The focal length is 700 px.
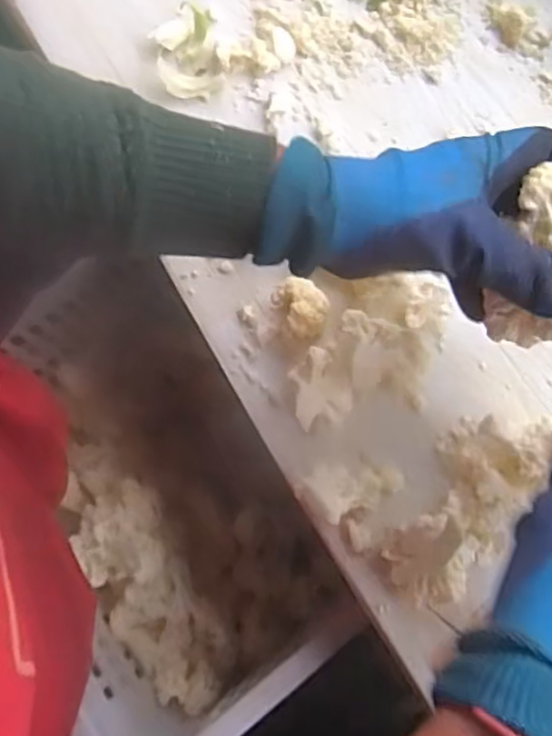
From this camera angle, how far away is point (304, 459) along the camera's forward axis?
46.6 centimetres

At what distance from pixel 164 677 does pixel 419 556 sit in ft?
1.030

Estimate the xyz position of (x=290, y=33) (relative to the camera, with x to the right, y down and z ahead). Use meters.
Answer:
(0.012, -0.298, 0.584)

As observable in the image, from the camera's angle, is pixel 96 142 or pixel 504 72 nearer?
pixel 96 142

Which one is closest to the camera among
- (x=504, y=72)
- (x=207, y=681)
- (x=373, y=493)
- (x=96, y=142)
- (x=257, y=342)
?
(x=96, y=142)

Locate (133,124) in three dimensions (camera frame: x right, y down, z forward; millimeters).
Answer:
(-69, -118, 331)

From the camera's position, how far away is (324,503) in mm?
431

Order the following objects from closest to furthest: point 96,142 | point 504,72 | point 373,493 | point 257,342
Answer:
point 96,142 < point 373,493 < point 257,342 < point 504,72

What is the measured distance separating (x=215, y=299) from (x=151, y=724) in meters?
0.327

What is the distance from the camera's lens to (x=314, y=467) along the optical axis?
0.460 metres

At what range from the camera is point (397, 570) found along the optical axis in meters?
0.428

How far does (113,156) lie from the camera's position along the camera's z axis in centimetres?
32.8

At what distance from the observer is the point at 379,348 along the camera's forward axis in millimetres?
452

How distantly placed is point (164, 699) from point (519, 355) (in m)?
0.403

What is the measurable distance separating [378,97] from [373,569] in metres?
0.372

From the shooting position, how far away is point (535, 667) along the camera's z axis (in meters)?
0.263

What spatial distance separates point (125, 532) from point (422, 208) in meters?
0.408

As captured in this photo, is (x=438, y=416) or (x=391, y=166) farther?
(x=438, y=416)

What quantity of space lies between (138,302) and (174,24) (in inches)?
11.05

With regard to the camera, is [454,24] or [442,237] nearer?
[442,237]

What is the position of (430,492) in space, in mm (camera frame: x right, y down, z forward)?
(100, 77, 457)

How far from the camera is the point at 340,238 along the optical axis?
13.27 inches

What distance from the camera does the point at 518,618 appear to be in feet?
0.905
